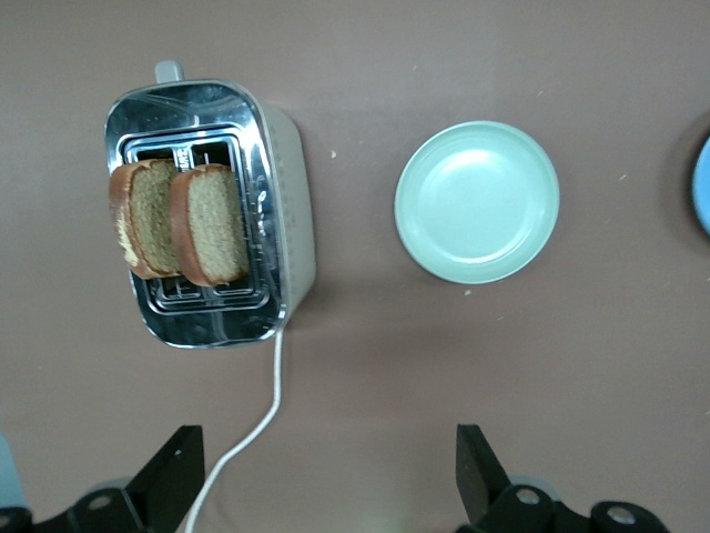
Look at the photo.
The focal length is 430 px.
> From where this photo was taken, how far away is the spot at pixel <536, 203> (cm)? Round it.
Roughly 54 centimeters
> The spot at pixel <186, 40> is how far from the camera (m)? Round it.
Roughly 0.54 meters
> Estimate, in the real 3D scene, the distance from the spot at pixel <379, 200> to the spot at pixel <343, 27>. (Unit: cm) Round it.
Roughly 21 centimeters
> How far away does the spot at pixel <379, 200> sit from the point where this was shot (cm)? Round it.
Roughly 56 centimeters
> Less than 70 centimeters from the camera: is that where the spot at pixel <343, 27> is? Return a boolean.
True
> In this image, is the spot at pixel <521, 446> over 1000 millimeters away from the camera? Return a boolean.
False
